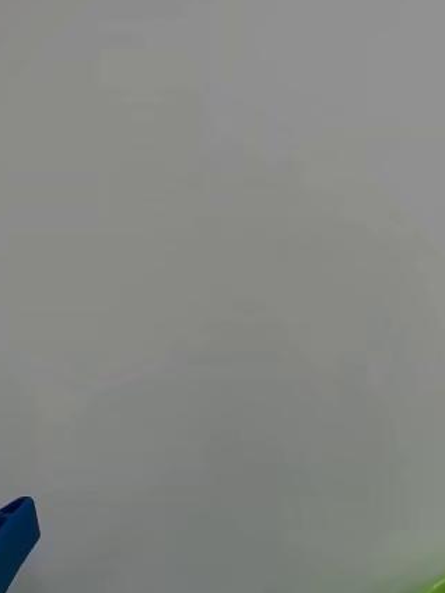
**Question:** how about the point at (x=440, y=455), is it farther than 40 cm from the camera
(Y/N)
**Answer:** N

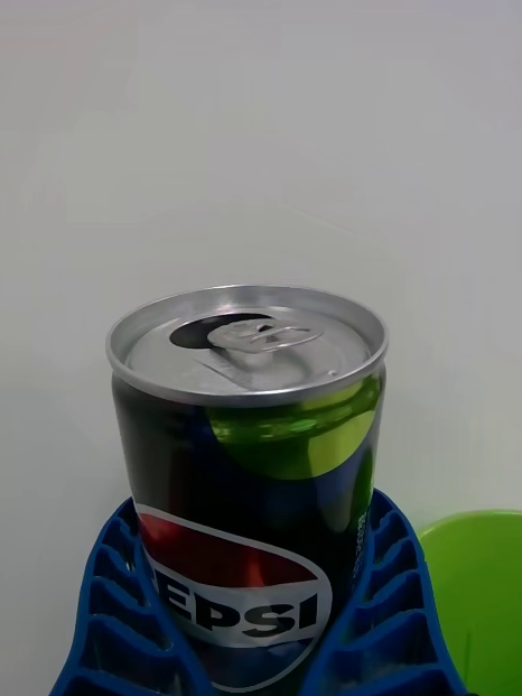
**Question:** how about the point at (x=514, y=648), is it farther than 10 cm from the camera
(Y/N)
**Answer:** Y

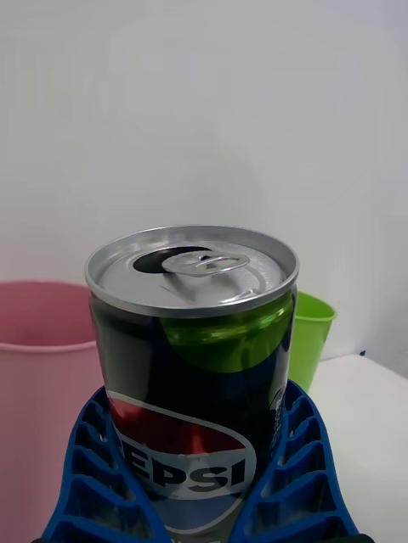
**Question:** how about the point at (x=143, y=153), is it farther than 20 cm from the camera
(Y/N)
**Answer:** Y

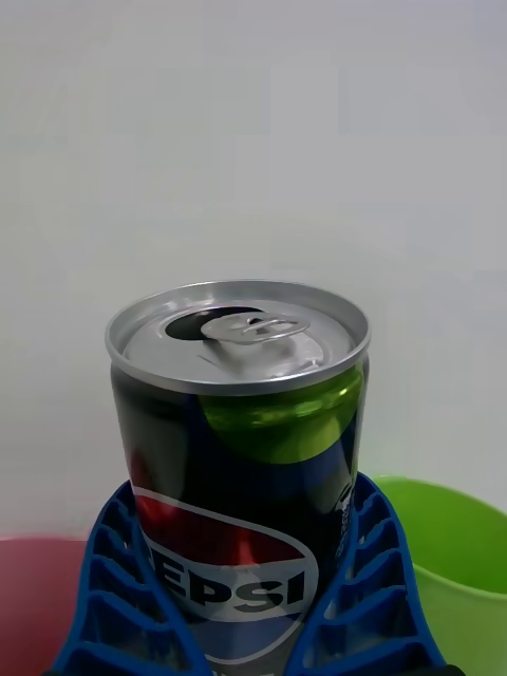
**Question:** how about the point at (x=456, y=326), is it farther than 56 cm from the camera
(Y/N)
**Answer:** N

